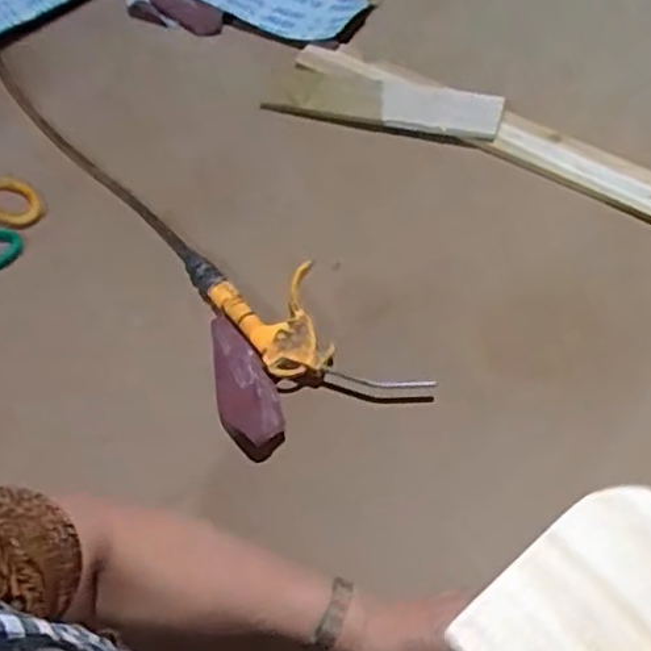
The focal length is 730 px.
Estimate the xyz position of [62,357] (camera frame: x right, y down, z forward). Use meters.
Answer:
(-0.233, 0.031, 0.704)

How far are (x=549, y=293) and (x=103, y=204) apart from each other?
442 millimetres

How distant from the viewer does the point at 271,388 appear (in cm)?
65.1

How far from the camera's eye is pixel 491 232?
70.8 cm

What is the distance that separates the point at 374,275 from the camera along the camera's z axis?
714mm

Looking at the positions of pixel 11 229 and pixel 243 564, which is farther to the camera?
pixel 11 229

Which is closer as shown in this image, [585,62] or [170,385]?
[170,385]

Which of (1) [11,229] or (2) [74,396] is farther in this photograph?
(1) [11,229]

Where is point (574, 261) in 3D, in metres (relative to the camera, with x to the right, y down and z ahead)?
(0.233, -0.060, 0.669)

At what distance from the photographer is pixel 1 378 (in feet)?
2.308

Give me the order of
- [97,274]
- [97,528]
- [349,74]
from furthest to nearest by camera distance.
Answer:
[349,74] > [97,274] > [97,528]

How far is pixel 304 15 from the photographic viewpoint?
2.962 feet

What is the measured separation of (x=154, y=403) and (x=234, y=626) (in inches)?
9.56

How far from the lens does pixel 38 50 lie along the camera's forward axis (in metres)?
0.853

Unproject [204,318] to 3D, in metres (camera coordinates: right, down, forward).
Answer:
(-0.108, -0.004, 0.703)

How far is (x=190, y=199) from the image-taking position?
2.660 ft

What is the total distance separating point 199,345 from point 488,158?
0.354 meters

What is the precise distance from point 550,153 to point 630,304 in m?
0.196

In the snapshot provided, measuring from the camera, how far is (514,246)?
69.3 centimetres

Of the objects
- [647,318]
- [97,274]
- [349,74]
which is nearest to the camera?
[647,318]

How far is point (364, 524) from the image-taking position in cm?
71.7

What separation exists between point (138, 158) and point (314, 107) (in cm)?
19.4

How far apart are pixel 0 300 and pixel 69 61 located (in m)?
0.281
